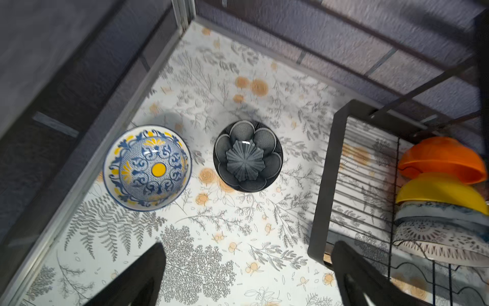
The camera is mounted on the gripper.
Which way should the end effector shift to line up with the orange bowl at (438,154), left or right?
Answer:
Right.
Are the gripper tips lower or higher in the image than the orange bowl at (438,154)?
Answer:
Lower.
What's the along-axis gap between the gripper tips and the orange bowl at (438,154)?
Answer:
198 mm.
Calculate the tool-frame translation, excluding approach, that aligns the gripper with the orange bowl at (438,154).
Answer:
329 mm to the right, 49 mm down.
